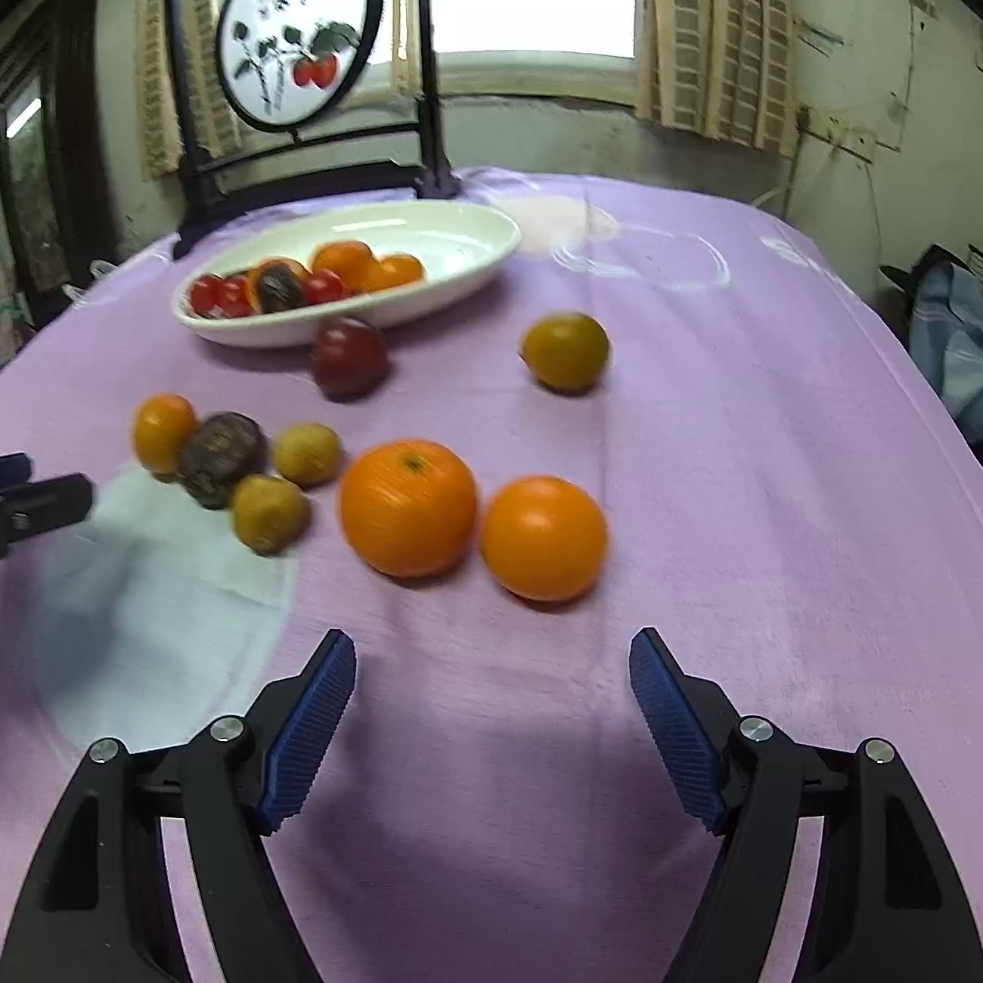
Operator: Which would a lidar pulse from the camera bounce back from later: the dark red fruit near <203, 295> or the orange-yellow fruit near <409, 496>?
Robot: the dark red fruit
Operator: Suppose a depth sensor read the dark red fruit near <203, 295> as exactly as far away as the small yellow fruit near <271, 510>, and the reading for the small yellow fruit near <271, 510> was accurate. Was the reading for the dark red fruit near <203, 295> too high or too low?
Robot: too low
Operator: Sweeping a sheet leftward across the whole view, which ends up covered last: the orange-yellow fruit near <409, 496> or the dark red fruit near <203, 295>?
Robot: the dark red fruit
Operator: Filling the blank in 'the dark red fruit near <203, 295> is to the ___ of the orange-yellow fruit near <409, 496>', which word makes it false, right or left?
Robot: right
